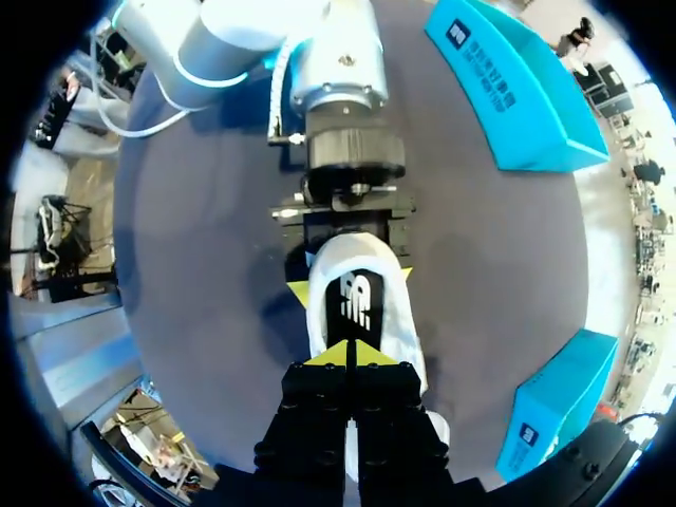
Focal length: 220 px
[INFO] viewer distance to the insole at <354, 301> (cm): 21.4
[INFO] pixel <208, 331> depth value (cm): 23.1
[INFO] lens-to-pixel <228, 277> distance (cm): 23.5
